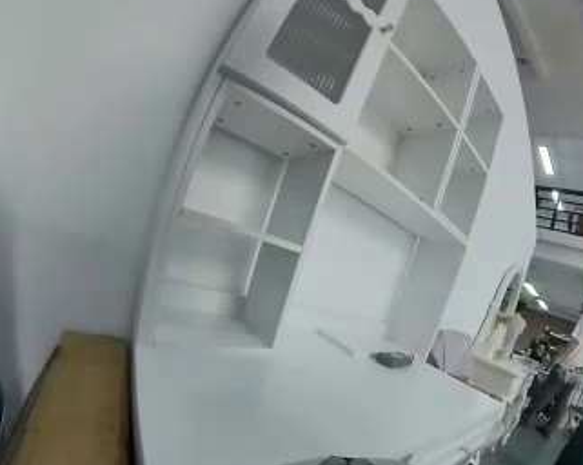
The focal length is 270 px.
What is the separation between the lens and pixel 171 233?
1.612 feet

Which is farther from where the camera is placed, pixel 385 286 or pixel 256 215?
pixel 385 286

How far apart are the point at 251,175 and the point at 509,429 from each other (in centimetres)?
280.1

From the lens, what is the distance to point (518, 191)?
5.788 ft

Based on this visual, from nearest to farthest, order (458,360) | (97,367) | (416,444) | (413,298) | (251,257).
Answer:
(416,444) → (97,367) → (251,257) → (413,298) → (458,360)

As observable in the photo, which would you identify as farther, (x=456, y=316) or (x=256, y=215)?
(x=456, y=316)

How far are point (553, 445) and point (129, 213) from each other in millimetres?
4272

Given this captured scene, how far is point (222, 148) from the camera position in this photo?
29.58 inches

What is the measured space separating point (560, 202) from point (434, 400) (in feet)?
17.763

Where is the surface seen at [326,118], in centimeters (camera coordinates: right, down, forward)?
(6.6, -24.1, 59.0)

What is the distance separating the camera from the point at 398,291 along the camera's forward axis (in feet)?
3.769

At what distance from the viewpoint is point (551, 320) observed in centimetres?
415.3

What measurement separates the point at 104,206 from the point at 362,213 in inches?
31.11

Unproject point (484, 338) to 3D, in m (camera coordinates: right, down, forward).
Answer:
(1.548, 0.783, 1.735)

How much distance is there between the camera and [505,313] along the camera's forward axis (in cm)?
173.0

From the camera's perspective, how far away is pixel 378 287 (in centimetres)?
108.4

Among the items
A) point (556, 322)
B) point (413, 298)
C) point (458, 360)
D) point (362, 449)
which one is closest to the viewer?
point (362, 449)

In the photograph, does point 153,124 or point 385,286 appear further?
point 385,286

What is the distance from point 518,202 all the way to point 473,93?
147.6cm

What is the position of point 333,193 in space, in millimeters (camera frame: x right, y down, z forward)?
(136, -133, 936)

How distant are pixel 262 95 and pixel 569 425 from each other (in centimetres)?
508.4

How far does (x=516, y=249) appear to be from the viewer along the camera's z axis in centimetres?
190.4

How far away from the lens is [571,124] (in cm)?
357.8
